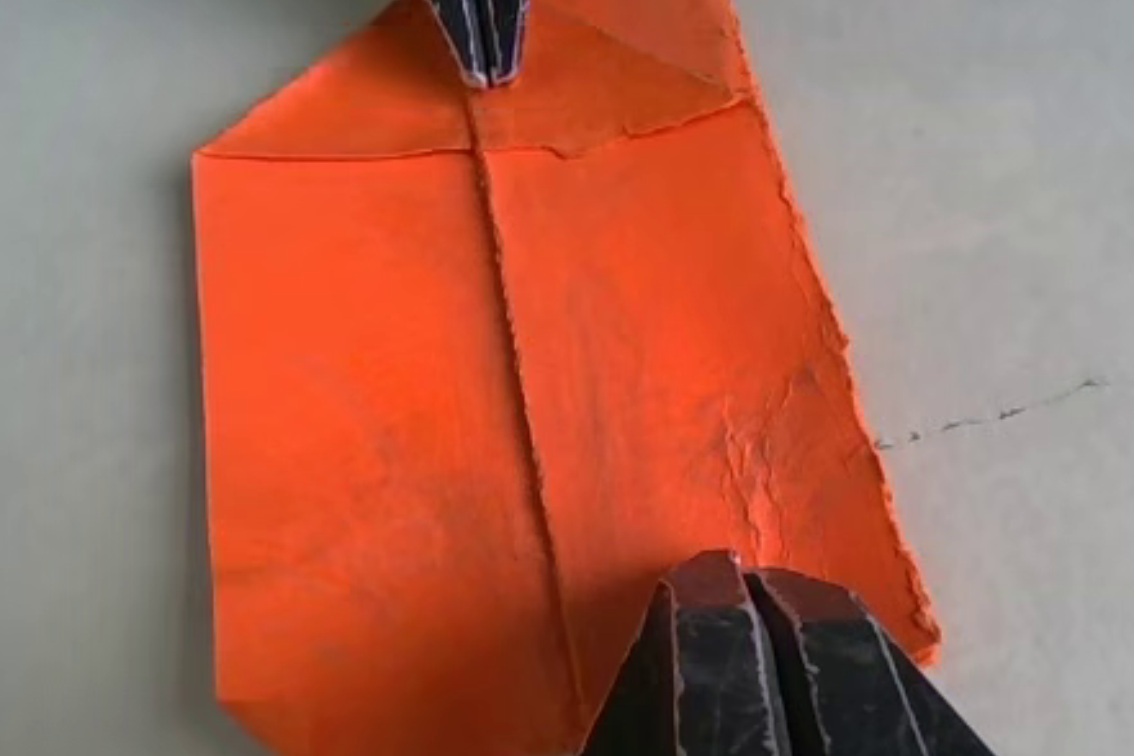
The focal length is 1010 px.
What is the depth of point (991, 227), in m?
0.13
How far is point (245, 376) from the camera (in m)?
0.11
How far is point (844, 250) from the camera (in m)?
0.13
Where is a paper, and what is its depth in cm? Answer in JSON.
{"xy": [520, 338], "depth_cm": 11.8}
